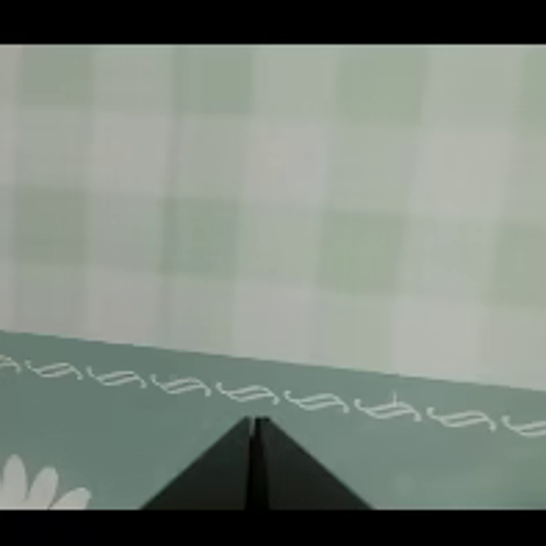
(1) What distance separates point (306, 297) from the camera?
Solution: 32.8cm
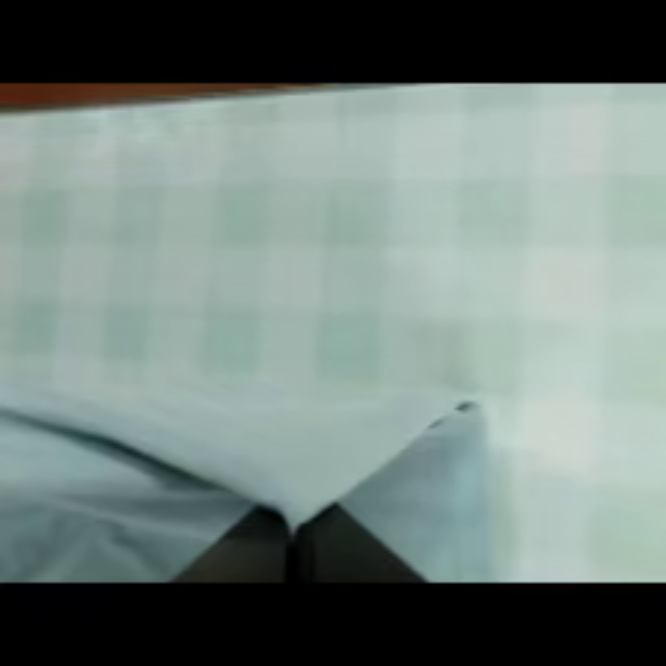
(2) What distance separates point (640, 361) from the camera?
Solution: 35.3cm
